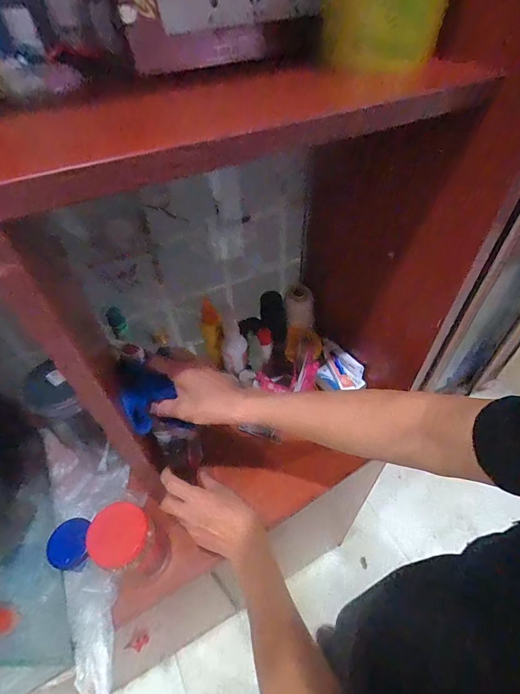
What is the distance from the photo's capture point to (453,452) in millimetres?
350

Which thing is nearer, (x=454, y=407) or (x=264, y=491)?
(x=454, y=407)

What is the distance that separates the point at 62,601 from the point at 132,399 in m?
0.284

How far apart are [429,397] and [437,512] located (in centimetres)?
24.5

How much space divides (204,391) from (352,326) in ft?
1.137

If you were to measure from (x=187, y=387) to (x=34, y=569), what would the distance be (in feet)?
1.110

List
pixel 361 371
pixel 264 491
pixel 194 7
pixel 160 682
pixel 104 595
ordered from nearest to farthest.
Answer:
pixel 194 7 → pixel 104 595 → pixel 264 491 → pixel 361 371 → pixel 160 682

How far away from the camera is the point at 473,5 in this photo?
25.5cm

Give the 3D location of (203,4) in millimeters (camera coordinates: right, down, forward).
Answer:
(-49, -294, 309)

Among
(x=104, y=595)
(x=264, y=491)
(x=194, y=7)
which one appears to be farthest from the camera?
(x=264, y=491)

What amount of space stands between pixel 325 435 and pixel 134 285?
0.374 m

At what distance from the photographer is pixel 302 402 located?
41.6cm

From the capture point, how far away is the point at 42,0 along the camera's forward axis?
28.8 centimetres

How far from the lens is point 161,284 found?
587 mm

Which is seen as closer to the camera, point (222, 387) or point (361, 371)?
point (222, 387)

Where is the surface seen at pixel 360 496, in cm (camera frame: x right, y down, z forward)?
(15.6, 23.0, 55.5)

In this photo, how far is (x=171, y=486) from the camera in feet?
1.486

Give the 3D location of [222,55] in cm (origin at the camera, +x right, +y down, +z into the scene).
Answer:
(-3.5, -27.2, 33.5)

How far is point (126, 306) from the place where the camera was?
57.5cm

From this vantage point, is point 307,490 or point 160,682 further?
point 160,682

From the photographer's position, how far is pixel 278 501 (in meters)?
0.571

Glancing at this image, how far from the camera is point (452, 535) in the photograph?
491 mm

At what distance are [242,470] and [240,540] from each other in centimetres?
16.8
